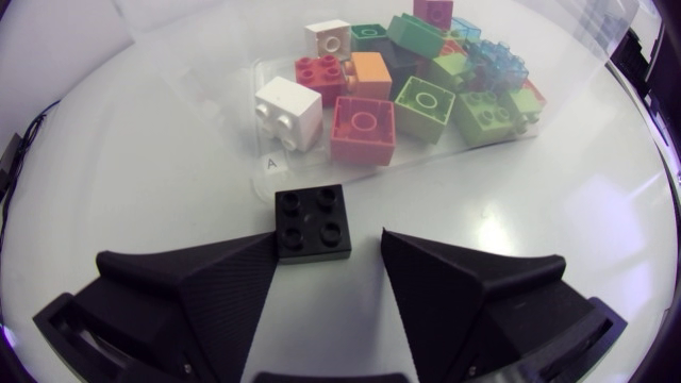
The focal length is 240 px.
At what distance from the camera does the white brick located at (288, 110) appear? A rough figure will do. -> Somewhere near 11 cm.
Can you tell how far the black square four-stud duplo brick located at (314, 222) is from the camera? A rough figure will do. -> 10 cm or so.
What depth would a depth sensor at the camera report for point (204, 243)? A rough figure will do. -> The camera is 12 cm from point (204, 243).
